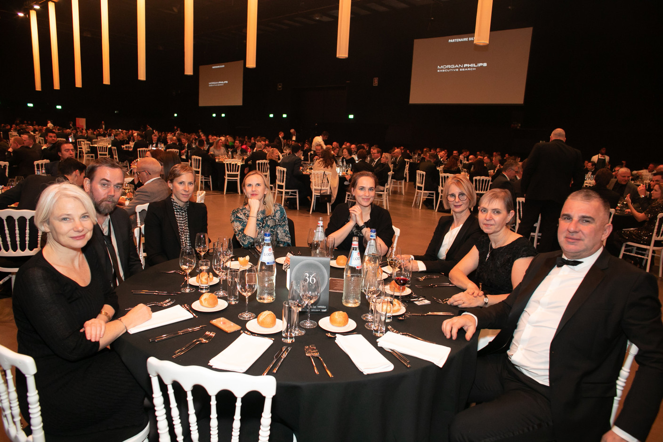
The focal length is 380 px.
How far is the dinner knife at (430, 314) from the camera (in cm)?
191.2
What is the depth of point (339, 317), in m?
1.70
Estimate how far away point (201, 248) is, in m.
2.35
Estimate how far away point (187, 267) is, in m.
2.05
